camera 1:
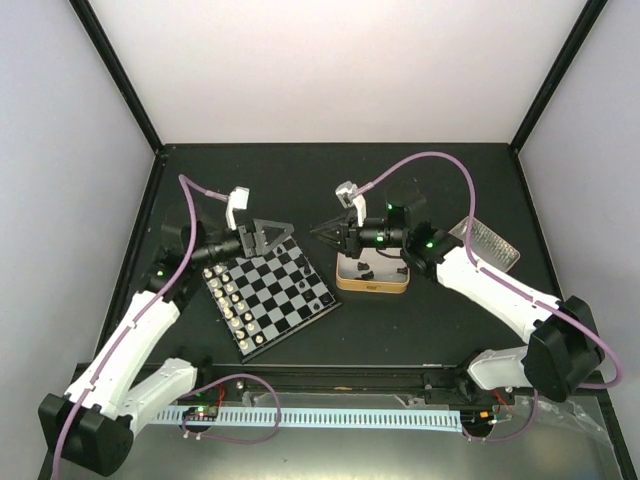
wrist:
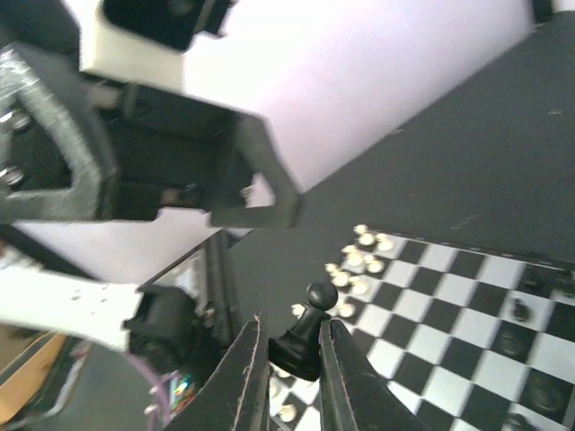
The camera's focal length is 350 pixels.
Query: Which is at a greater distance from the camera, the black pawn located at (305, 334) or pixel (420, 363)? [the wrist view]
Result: Pixel (420, 363).
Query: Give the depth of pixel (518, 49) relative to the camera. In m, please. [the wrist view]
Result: Approx. 0.583 metres.
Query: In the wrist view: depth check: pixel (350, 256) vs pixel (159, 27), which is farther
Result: Pixel (350, 256).
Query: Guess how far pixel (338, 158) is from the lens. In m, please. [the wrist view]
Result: Approx. 0.716 metres.
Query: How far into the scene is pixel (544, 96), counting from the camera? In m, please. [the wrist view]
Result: Approx. 0.481 metres.
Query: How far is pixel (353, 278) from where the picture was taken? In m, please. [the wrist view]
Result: Approx. 0.432 metres.
